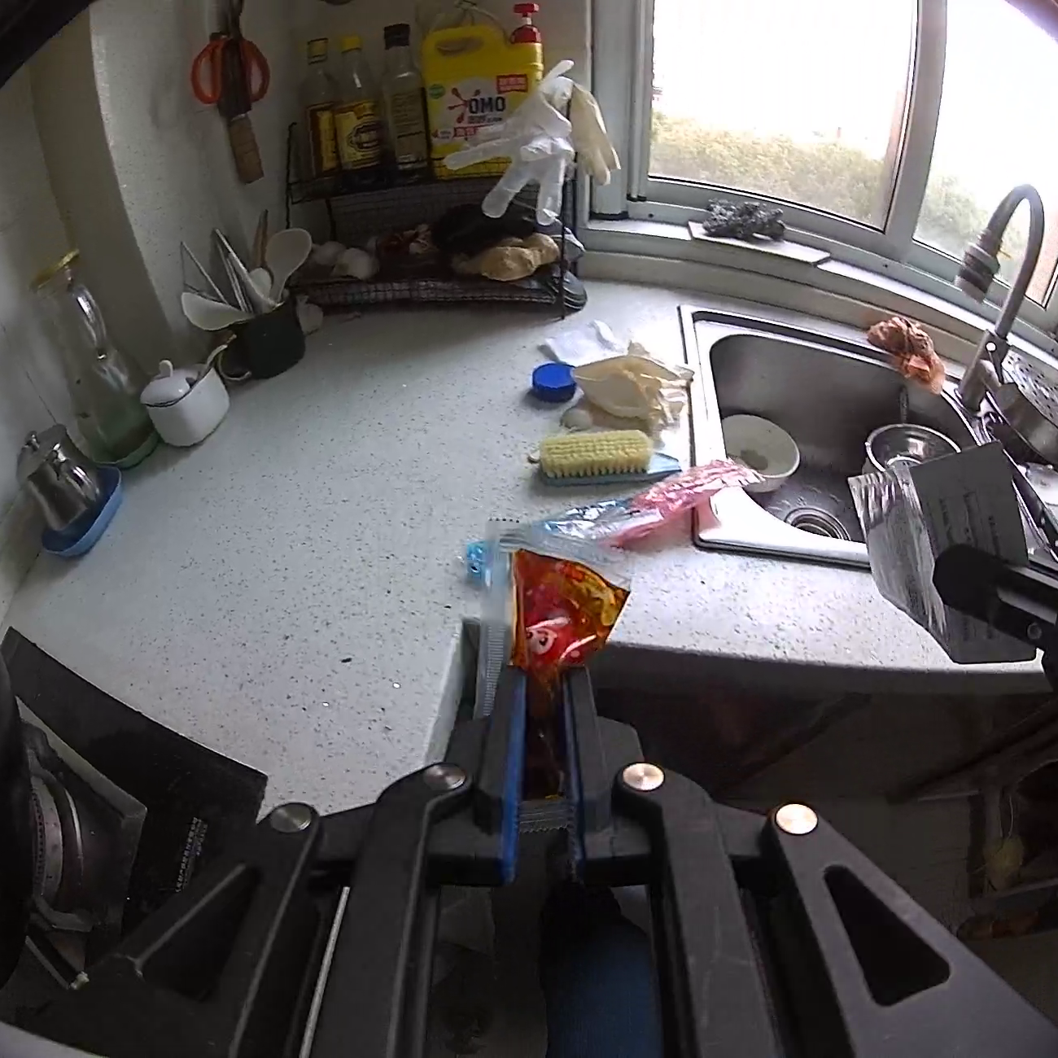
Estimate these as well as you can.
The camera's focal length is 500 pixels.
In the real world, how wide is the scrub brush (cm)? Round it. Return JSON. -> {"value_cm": 4}
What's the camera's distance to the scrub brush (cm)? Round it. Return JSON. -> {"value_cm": 39}
